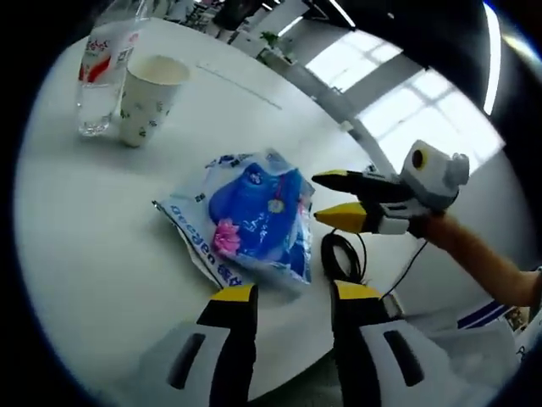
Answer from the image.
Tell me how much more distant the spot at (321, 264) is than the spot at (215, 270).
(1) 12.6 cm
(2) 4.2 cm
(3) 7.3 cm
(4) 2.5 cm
1
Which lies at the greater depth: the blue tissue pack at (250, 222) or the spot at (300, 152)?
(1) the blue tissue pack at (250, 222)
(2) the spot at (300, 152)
2
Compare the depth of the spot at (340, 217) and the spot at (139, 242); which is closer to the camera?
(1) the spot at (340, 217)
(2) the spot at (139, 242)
2
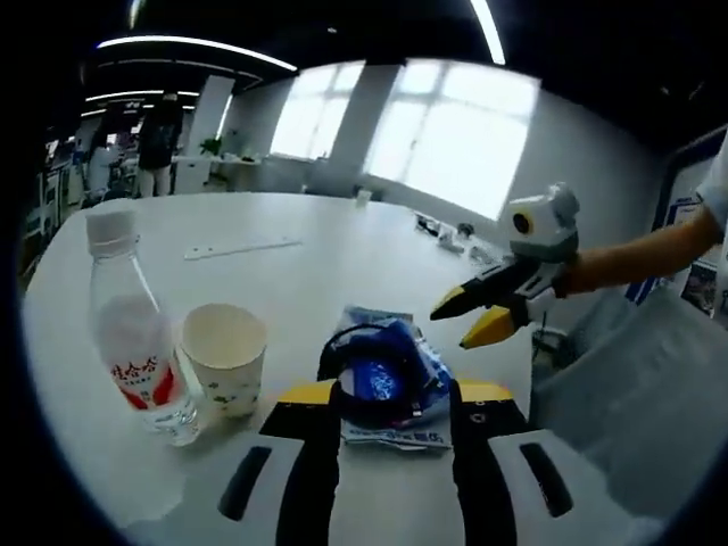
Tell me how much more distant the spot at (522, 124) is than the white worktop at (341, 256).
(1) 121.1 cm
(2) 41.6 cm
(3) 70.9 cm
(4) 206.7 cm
1
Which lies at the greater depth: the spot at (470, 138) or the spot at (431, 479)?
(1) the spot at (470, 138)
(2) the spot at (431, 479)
1
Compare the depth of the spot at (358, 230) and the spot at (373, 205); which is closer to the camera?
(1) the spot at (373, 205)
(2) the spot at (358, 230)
2
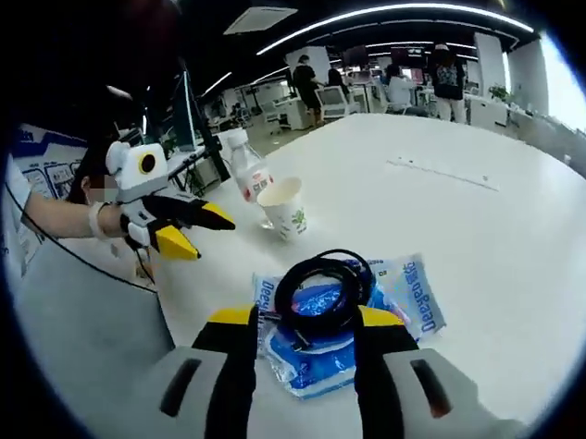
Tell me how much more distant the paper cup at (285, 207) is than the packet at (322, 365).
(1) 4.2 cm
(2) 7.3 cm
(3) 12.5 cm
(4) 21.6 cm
3
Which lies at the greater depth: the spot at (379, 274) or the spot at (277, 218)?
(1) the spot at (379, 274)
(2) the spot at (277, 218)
2
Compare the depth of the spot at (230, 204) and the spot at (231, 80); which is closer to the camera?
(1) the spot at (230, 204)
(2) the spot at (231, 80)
1
